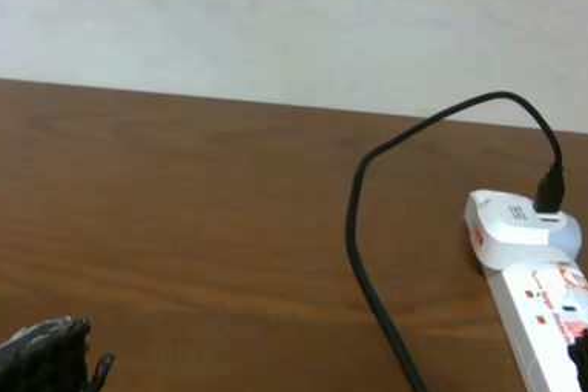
Determine how far the end effector tips are from the white adapter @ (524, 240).
A) 27 centimetres B) 17 centimetres
Answer:
A)
